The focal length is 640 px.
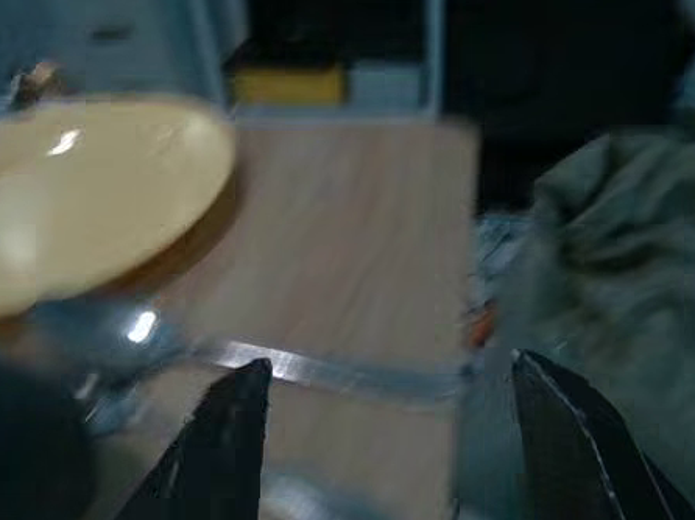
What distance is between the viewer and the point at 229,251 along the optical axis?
1.143 ft

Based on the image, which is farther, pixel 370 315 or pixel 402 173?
pixel 402 173

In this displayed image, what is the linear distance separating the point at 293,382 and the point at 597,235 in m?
0.50

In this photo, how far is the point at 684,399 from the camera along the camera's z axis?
58.3 centimetres

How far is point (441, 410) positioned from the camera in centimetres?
24.8

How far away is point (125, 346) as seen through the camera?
29.5 centimetres

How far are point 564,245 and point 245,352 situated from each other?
49.2 centimetres

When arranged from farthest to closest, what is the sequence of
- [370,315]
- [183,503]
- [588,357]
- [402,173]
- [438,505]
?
[588,357] → [402,173] → [370,315] → [438,505] → [183,503]

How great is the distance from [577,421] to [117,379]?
0.25 m

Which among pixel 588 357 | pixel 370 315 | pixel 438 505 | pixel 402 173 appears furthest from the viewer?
pixel 588 357

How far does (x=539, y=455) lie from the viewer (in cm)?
9.5

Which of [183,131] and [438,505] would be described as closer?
[438,505]

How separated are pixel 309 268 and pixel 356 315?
0.04 m

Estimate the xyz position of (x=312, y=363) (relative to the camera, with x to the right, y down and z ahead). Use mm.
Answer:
(-16, 47, 281)

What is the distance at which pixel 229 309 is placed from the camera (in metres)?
0.32

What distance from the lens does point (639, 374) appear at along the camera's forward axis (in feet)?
1.97

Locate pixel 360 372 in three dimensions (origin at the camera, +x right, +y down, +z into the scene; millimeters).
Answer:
(6, 50, 273)

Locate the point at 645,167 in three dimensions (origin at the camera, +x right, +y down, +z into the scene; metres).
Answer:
(0.320, -0.098, 0.684)

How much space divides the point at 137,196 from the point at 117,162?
0.05 m

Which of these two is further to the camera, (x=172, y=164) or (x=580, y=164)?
(x=580, y=164)

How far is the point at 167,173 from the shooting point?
0.39 meters

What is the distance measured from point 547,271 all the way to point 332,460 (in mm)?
493

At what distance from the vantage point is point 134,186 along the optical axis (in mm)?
389
